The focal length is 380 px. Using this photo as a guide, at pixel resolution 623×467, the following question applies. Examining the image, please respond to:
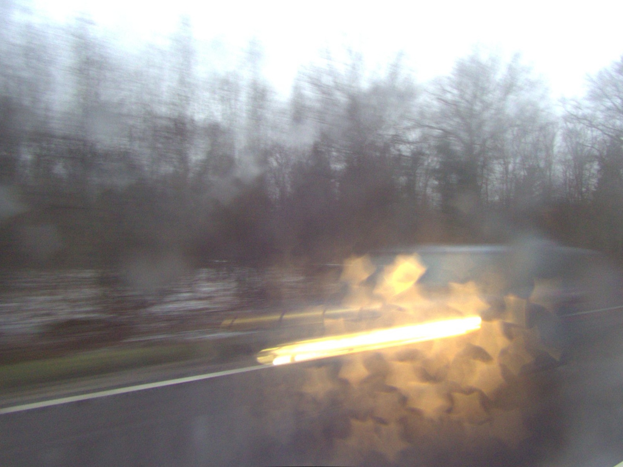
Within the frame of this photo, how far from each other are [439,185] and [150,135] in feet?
48.6

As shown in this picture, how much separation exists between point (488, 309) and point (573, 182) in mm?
27557

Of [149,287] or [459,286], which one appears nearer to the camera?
[459,286]

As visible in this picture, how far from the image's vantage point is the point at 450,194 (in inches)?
785

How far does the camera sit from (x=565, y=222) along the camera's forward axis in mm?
21752

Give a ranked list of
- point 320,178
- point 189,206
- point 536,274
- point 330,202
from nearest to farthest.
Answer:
point 536,274 → point 189,206 → point 320,178 → point 330,202

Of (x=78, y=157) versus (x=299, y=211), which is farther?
(x=299, y=211)

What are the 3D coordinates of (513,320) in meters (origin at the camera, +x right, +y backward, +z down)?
(1.98, -3.75, 0.82)

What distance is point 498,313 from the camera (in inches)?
146

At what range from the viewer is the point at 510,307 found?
12.5 feet

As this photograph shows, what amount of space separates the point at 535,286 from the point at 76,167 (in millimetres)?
10286

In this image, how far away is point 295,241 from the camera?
11.5 meters

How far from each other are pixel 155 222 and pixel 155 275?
5.31 ft

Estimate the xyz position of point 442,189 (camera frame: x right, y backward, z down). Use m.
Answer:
(6.81, -20.04, -2.22)

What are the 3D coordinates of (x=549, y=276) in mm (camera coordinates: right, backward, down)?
(2840, -4563, 489)

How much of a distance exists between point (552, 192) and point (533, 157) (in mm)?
5712

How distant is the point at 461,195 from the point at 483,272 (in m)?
15.2

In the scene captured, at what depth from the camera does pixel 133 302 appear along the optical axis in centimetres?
954

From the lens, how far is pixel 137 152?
957 cm

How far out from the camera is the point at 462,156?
1960 centimetres

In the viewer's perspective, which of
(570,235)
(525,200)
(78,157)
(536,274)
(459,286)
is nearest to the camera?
(459,286)

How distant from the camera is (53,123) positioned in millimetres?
8427

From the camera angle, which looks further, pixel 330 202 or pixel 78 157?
pixel 330 202
